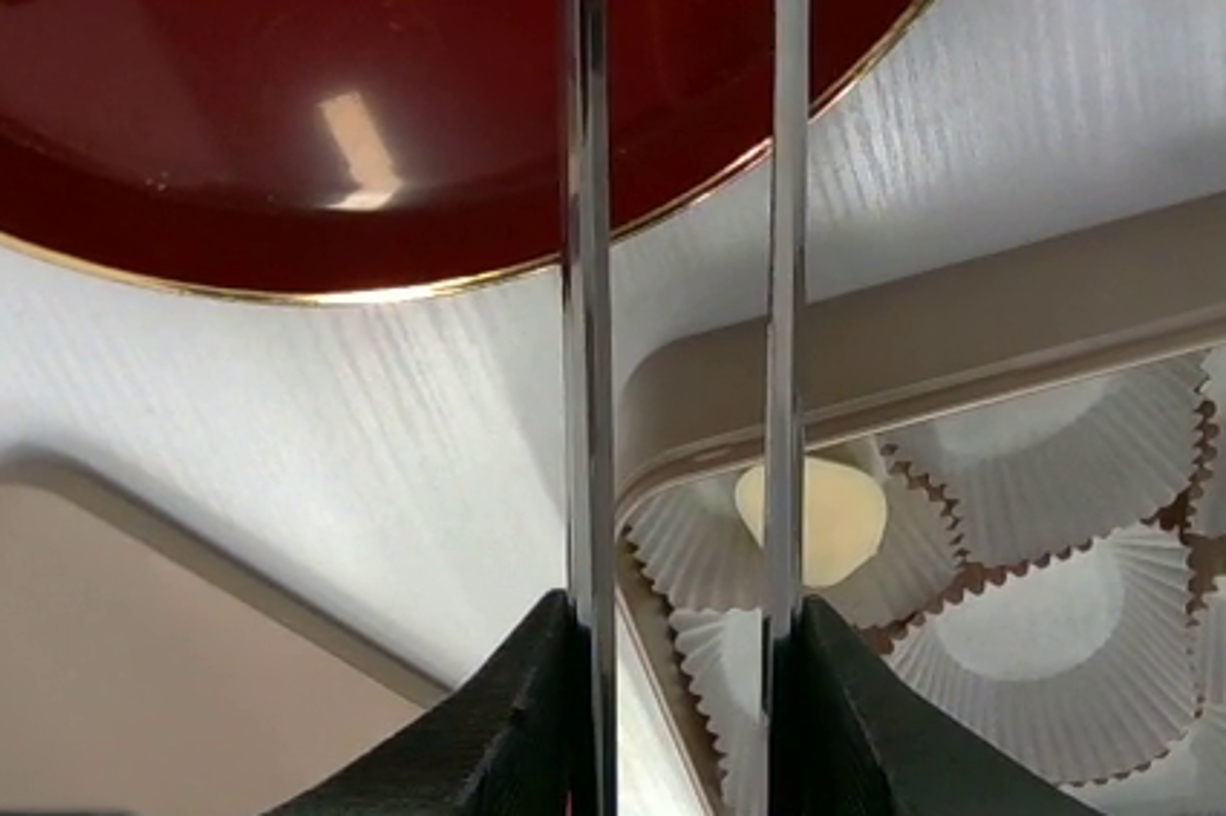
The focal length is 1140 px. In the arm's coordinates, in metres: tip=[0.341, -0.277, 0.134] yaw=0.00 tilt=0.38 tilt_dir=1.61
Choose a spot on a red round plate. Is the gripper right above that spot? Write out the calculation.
Red round plate: at (261, 67)
Going straight down, the gripper lands at: (697, 311)
Gap right in the image ≈ -0.086 m
Gap up in the image ≈ 0.053 m
Image right, in the arm's axes = (cos(yaw), sin(yaw)) = (cos(0.00), sin(0.00)) = (1.000, 0.000)
Image up, in the arm's axes = (-sin(yaw), cos(yaw)) = (0.000, 1.000)
Move = gap right × image right + gap up × image up = -0.086 × (1.000, 0.000) + 0.053 × (0.000, 1.000) = (-0.086, 0.053) m
Target = tip + move = (0.341, -0.277) + (-0.086, 0.053) = (0.255, -0.224) m
Distance to move = √((-0.086)² + 0.053²) = 0.101 m
Lined up (within 0.02 m)? 0.101 ≥ 0.02, so no
